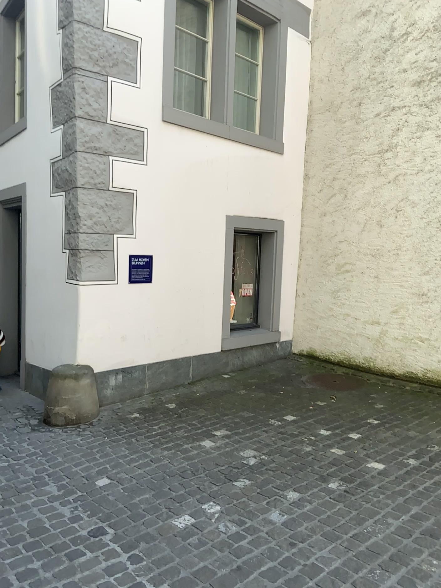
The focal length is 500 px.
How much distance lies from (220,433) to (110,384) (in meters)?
1.53

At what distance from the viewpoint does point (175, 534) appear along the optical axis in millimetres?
2564

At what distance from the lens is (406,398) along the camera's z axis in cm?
493

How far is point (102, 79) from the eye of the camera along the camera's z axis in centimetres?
448

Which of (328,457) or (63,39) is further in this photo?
(63,39)

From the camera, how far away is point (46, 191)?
191 inches

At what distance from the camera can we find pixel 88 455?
3625 mm

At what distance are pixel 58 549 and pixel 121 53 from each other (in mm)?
4063

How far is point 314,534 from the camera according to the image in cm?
253

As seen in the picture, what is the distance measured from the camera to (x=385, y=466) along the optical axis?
3.31m

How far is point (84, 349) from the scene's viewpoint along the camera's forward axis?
4548mm

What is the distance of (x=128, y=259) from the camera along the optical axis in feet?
15.8

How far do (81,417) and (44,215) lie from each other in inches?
78.5

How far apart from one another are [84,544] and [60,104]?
3.52m

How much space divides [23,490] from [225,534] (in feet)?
4.49

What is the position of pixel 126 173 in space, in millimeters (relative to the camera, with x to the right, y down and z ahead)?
(-889, -1143, 4749)

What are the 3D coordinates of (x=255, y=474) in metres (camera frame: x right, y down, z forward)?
(0.23, 1.16, 3.24)

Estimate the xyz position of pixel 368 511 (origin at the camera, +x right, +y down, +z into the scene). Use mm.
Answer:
(807, 1186, 2747)

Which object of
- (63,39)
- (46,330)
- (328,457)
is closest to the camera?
(328,457)

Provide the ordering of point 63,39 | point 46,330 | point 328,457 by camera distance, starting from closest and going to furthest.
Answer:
point 328,457 < point 63,39 < point 46,330

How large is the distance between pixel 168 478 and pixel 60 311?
2.31 m

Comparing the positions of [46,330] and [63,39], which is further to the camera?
[46,330]
